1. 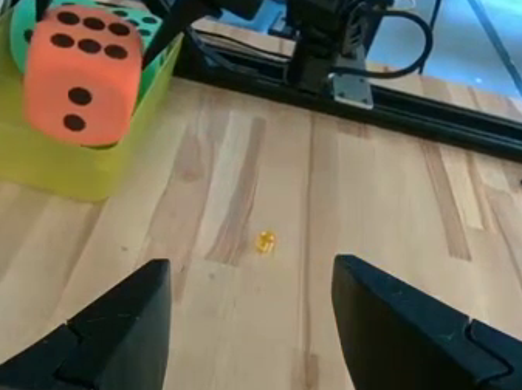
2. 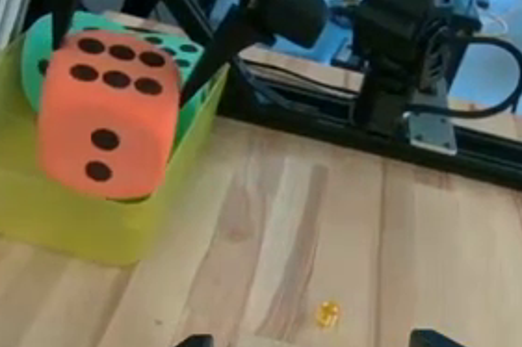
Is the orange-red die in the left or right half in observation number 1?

Left.

